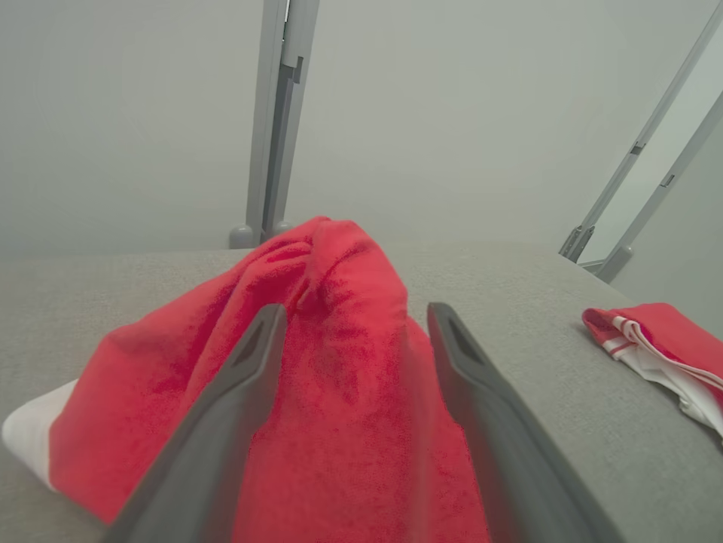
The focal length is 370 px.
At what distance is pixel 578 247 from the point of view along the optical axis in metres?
1.122

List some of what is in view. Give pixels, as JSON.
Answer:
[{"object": "garment", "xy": [333, 338]}]

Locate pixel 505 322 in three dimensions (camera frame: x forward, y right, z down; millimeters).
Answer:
(342, 131, 46)

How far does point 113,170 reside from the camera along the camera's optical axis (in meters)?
0.484

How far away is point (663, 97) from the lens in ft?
2.914

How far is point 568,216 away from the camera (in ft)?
3.553

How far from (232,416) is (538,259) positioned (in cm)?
52.2

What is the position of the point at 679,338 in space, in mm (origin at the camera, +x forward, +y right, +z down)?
(350, 302, 64)

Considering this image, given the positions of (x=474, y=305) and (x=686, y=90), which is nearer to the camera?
(x=474, y=305)

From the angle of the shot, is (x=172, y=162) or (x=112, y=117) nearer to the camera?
(x=112, y=117)

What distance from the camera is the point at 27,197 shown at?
0.453 metres

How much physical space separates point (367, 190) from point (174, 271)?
467mm

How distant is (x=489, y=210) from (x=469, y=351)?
88.4 cm

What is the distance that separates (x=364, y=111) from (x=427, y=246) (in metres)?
0.286

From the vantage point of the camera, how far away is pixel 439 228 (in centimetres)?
86.8

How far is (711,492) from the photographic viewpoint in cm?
24.5

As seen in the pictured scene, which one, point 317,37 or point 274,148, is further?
point 274,148

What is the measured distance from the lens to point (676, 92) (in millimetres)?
842
